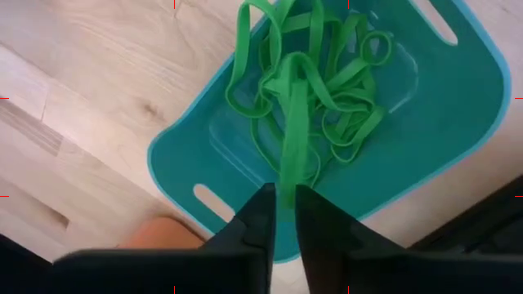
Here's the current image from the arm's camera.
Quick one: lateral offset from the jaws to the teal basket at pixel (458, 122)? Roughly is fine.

8 cm right or so.

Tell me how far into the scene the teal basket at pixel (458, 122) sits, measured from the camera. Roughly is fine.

Close to 12 cm.

